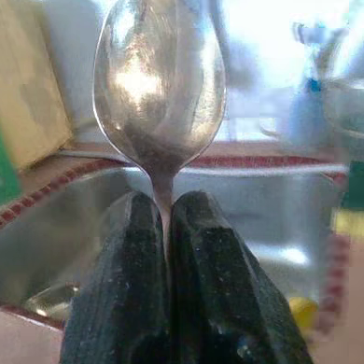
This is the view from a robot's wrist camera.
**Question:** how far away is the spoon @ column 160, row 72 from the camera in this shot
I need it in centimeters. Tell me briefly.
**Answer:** Depth: 11.5 centimeters.

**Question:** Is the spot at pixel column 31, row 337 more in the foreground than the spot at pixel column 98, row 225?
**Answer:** Yes

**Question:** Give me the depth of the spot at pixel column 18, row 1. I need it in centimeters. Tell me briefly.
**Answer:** It's about 56.9 centimeters away.

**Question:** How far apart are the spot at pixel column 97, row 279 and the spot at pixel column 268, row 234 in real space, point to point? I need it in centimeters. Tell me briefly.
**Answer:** Looks like 48.3 centimeters.

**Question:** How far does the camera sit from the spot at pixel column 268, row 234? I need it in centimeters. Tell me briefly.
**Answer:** Its depth is about 52.6 centimeters.

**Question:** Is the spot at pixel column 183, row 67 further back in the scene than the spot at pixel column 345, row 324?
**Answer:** No

